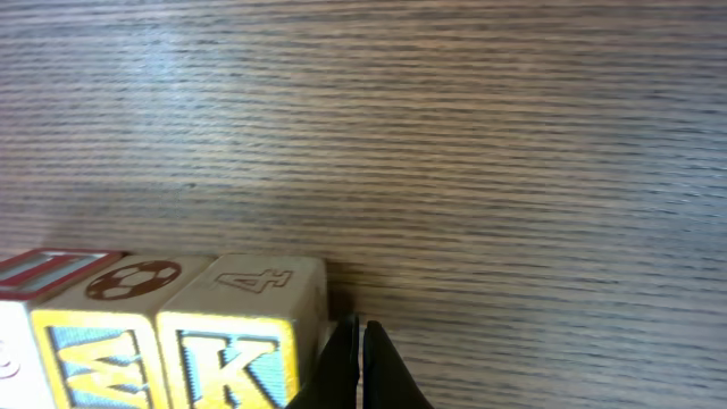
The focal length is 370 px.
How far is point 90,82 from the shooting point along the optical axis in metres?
0.096

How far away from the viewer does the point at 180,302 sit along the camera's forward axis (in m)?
0.078

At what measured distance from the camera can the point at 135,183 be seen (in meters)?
0.102

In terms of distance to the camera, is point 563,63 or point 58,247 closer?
point 563,63

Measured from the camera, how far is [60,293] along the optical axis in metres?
0.086

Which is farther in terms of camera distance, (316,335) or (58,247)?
(58,247)

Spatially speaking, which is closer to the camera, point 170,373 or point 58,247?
point 170,373

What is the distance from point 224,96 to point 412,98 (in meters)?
0.047

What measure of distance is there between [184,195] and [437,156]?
0.069m

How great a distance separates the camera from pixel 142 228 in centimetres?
10.5

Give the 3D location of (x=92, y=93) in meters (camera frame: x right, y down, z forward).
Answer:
(-0.071, -0.029, 0.097)

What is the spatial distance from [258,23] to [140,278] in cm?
6.9

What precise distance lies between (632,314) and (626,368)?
0.017 metres

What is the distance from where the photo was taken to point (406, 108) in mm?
88

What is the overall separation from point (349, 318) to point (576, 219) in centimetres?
6.1

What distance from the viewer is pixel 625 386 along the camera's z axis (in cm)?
10.0

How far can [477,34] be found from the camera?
0.082 metres

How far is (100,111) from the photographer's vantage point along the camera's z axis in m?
0.098

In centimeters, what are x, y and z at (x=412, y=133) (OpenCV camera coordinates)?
(1.3, -1.7, 9.0)

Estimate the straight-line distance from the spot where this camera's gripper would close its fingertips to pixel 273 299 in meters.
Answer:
0.028

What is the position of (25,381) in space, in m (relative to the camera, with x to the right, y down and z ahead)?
(-0.076, 0.040, 0.083)

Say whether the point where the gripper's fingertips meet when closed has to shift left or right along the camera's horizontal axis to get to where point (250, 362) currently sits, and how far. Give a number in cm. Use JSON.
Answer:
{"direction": "left", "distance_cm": 2.2}

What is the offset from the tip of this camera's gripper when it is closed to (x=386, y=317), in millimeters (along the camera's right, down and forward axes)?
(8, -3, 8)

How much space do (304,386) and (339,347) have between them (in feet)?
0.048
